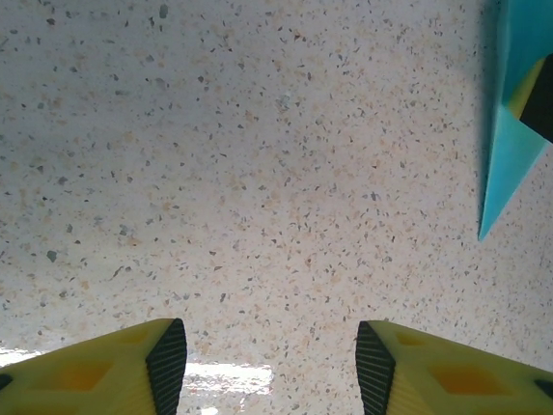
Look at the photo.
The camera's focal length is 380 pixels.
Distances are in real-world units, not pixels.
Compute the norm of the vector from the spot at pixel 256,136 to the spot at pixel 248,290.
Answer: About 2.9 inches.
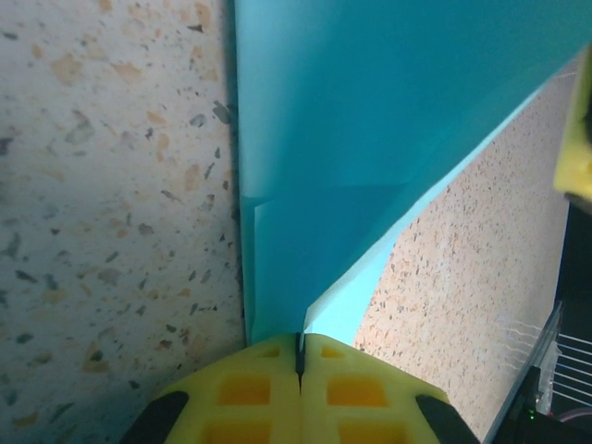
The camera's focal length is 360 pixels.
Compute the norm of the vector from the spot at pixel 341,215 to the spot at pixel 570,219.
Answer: About 24.2 inches.
